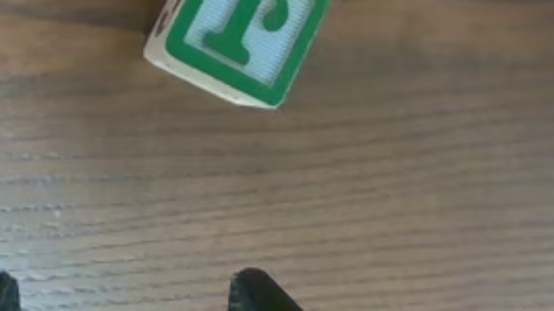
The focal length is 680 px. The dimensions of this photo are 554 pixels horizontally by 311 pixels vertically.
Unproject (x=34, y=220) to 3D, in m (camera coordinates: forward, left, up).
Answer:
(0.167, 0.062, -0.017)

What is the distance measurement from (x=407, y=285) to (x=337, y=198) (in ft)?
0.10

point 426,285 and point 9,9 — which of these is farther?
point 426,285

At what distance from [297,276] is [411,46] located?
0.07m

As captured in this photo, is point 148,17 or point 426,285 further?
point 426,285

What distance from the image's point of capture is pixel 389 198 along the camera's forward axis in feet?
0.65

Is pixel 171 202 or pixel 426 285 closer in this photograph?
pixel 171 202

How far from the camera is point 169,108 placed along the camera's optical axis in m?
0.18

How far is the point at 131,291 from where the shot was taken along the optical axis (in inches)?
6.97

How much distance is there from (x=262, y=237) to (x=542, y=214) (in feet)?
0.27

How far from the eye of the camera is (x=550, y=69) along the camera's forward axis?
211mm

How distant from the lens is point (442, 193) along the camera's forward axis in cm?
20.4

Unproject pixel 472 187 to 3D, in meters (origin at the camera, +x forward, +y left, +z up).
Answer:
(0.206, -0.052, -0.008)

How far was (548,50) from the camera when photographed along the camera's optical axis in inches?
8.29

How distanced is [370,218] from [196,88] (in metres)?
0.06

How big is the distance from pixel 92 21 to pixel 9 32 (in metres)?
0.02

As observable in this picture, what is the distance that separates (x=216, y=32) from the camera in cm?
14.7

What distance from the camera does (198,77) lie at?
155 mm

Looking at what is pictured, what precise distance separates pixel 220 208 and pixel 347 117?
0.04m

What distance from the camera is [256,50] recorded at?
0.15 m

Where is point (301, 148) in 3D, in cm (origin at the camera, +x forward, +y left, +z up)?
(18.9, -0.6, 0.2)
